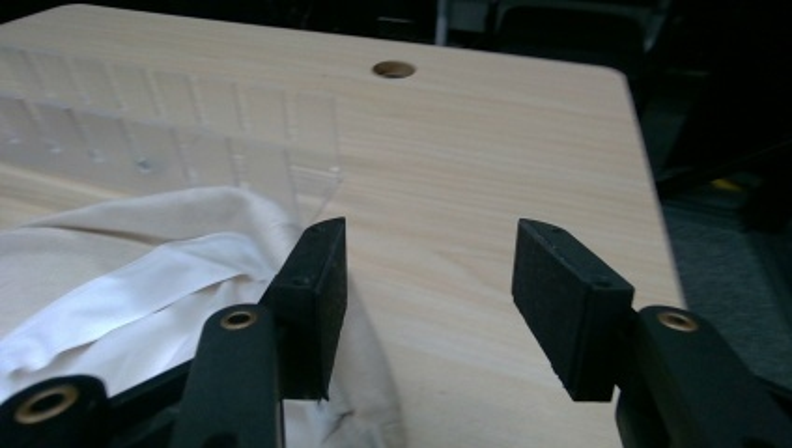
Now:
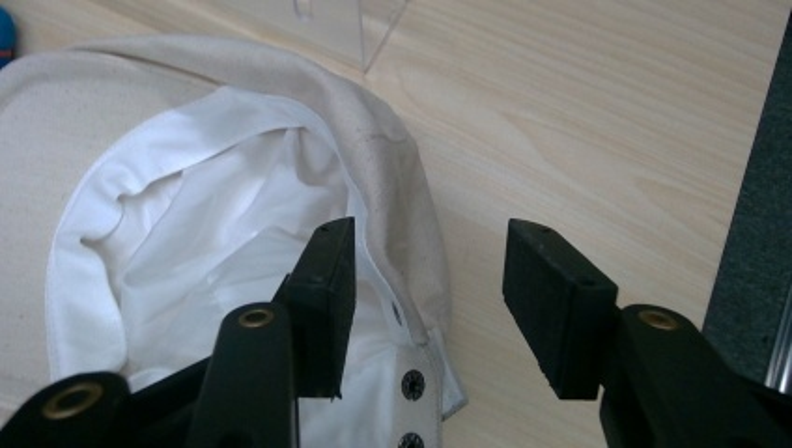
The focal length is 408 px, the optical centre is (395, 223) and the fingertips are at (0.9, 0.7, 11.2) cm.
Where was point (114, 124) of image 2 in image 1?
[38, 296]
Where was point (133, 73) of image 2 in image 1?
[71, 242]
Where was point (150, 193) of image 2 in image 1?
[57, 366]
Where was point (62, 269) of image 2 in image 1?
out of view
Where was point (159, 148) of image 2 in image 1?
[82, 316]
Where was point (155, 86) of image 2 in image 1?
[92, 253]
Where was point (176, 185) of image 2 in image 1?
[93, 349]
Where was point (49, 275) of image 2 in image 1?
out of view
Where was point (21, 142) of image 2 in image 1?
out of view
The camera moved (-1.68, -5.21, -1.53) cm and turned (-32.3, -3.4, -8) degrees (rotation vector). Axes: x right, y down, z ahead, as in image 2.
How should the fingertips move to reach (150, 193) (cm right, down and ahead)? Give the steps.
In image 1: (57, 366)
Lens distortion: small
Corrected for the turn = (57, 366) rotated by (32.3, 3.4, 8) degrees = (97, 83)
Shift in y = 83 − 193 = -110 px
Pixels from centre = 83 − 223 = -140 px
Depth = (focal length × move down − pixels from centre × move ahead) / shift = (408 × (-5.21) − (-140) × (-1.53)) / (-110) = (-2125.68 − 214.2) / (-110) = -2339.88 / (-110) = 21.3 cm
Right of the camera = (x − centre x) × depth / focal length = (150 − 395) × 21.3 / 408 = -12.8 cm
Down from the camera = (y − centre y) × depth / focal length = (193 − 223) × 21.3 / 408 = -1.6 cm
From the fingertips = (right, down, depth) − fingertips = (-12.8, -1.6, 21.3) − (0.9, 0.7, 11.2) = (-13.7, -2.3, 10.1) cm
Is that point where the fingertips would close? no
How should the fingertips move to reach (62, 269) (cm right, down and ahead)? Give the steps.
In image 1: out of view, so can't triangulate
Depth by eye ≈ 20.2 cm
Right of the camera ≈ -16.7 cm
Down from the camera ≈ 2.3 cm
From the fingertips = (right, down, depth) − fingertips = (-16.7, 2.3, 20.2) − (0.9, 0.7, 11.2) = (-17.6, 1.6, 9.0) cm
Is that point where the fingertips would close? no
